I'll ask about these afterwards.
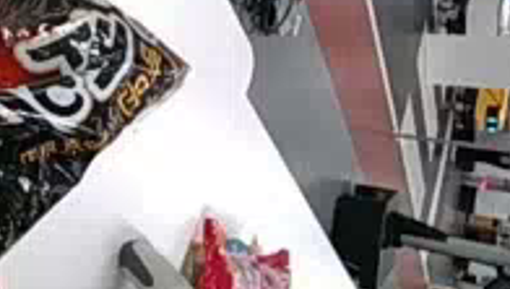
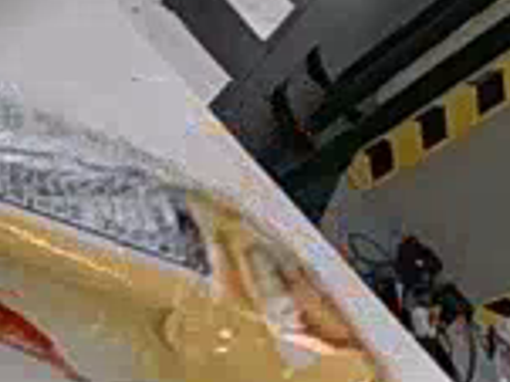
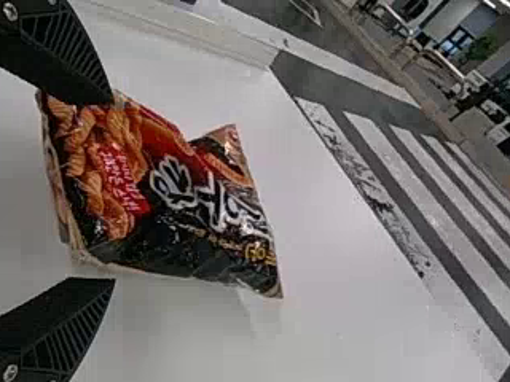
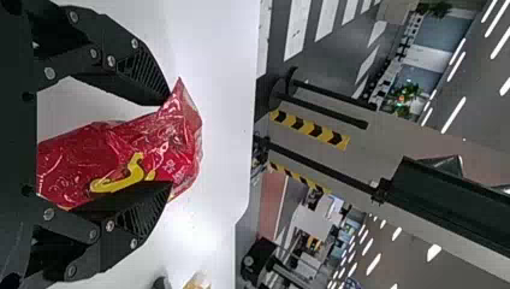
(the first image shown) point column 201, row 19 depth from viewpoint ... 0.63 m
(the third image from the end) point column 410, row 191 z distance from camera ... 2.28 m
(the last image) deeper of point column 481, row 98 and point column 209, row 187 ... Point column 481, row 98
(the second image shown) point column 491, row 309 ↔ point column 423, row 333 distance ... 0.43 m
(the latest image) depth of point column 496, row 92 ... 5.17 m
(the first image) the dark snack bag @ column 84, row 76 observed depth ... 0.25 m
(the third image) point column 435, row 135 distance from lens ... 5.14 m
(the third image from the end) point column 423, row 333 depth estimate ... 2.06 m
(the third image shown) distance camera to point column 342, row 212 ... 0.48 m
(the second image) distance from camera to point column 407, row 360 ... 0.58 m
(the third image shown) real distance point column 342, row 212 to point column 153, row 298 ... 0.31 m
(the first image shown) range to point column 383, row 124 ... 5.20 m
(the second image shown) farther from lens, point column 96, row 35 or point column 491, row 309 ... Point column 491, row 309
